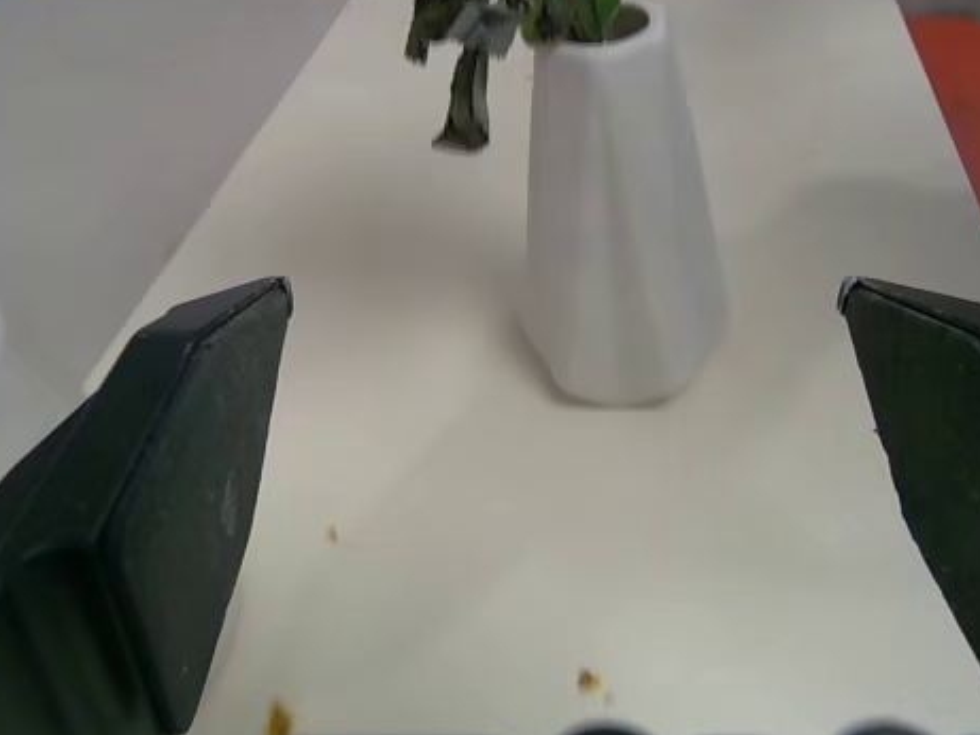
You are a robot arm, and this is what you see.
1. I'm wondering whether the vase @ (626,300) is less wide than 100mm.
A) Yes B) No
A
2. Figure out the length of the vase @ (626,300).
A) 83mm B) 138mm
B
3. Depth reading at the vase @ (626,300)?
A) 289mm B) 172mm
A
